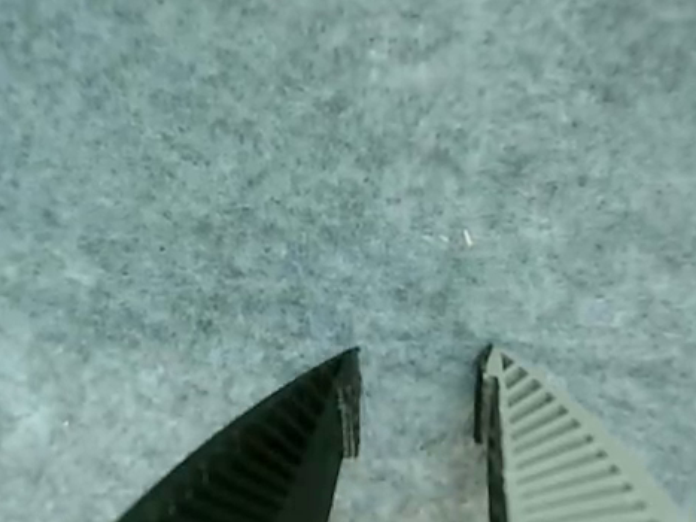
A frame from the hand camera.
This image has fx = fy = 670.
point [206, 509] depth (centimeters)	8.5
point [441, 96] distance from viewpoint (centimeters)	10.6
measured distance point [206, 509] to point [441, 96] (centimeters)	6.9
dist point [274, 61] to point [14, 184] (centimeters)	4.8
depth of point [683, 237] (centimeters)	10.9
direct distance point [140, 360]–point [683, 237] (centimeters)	9.5
